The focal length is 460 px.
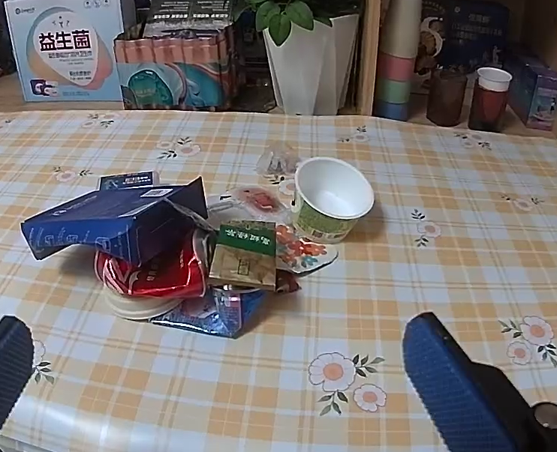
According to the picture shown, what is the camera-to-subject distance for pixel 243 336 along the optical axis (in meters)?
0.398

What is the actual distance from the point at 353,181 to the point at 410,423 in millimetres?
266

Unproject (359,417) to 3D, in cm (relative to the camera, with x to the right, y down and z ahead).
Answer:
(6.5, 14.9, 33.5)

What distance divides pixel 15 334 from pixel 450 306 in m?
0.410

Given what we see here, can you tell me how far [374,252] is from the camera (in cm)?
48.9

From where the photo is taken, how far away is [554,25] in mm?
763

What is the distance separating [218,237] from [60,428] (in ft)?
0.706

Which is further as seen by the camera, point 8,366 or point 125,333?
point 125,333

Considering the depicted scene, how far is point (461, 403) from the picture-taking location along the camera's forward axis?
0.088 m

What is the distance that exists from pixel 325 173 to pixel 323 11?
1.067 ft

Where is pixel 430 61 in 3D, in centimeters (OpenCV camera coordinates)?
(32.0, -32.9, 87.3)

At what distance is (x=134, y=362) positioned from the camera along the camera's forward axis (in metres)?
0.366

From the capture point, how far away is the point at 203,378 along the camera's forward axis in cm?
36.0

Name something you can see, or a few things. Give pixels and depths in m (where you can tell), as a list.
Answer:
- blue wrapper (220, 312): 0.391 m
- crumpled blue box (115, 226): 0.351 m
- olive-green sachet (242, 255): 0.400 m
- checked counter (445, 312)

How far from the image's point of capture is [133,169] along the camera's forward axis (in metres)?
0.607

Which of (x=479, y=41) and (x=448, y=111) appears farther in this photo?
(x=479, y=41)

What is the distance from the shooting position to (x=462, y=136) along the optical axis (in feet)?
2.367

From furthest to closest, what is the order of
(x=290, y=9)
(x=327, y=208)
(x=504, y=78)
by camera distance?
(x=504, y=78) → (x=290, y=9) → (x=327, y=208)
